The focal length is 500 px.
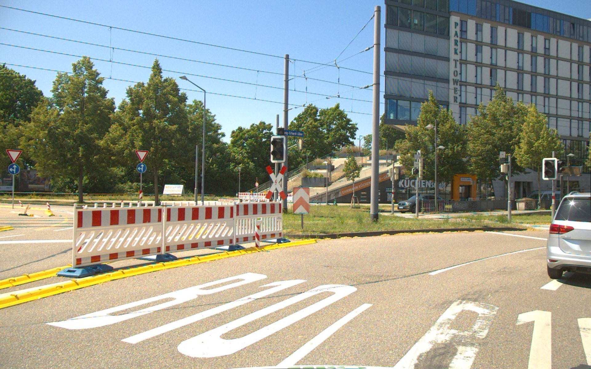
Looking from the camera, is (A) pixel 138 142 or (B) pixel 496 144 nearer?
(A) pixel 138 142

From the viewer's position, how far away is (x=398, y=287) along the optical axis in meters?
7.91

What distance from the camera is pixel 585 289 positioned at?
8.39 m

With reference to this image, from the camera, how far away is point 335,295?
7.07 m

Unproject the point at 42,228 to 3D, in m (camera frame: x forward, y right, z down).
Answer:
(15.24, -7.91, 1.36)

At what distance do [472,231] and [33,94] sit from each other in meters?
66.4

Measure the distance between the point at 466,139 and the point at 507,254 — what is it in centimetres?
3809

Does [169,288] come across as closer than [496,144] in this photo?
Yes

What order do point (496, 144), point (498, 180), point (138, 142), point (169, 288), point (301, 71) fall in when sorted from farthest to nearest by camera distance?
1. point (498, 180)
2. point (496, 144)
3. point (138, 142)
4. point (301, 71)
5. point (169, 288)

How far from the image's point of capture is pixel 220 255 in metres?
10.2

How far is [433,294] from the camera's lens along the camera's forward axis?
7424mm

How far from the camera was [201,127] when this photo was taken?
4590 centimetres

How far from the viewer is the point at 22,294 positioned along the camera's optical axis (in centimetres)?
603

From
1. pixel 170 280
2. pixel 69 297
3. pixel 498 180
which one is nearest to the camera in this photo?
pixel 69 297

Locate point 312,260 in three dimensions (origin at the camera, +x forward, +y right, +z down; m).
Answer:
(10.62, 0.26, 1.60)

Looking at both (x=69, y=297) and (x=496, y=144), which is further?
(x=496, y=144)

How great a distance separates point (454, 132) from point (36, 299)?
46.5 meters

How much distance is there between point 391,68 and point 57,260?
15663 millimetres

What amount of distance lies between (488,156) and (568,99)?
110 feet

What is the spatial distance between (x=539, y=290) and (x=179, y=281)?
19.0ft

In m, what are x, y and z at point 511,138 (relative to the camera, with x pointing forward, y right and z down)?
(52.21, 22.17, -4.32)

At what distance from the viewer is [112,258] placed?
8.58 m

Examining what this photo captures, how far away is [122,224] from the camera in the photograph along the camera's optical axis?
8.81m
